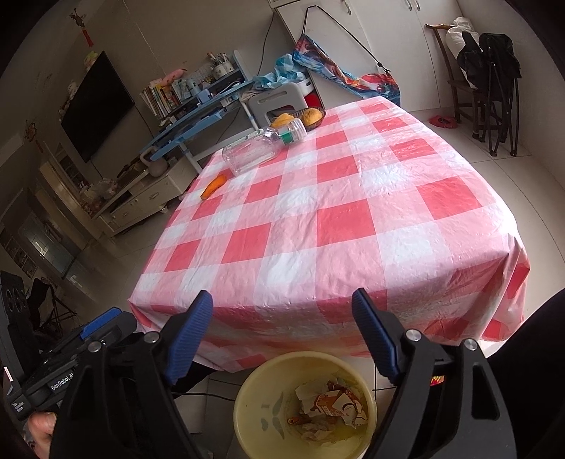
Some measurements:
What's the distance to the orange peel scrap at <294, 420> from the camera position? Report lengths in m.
I'd estimate 0.367 m.
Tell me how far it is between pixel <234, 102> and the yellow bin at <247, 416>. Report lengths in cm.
I'd say 136.0 cm.
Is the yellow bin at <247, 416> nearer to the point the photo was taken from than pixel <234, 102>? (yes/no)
yes
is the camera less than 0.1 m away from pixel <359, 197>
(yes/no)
no
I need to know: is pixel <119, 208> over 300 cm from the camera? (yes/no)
no
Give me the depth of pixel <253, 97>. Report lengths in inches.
Roughly 43.4 in.
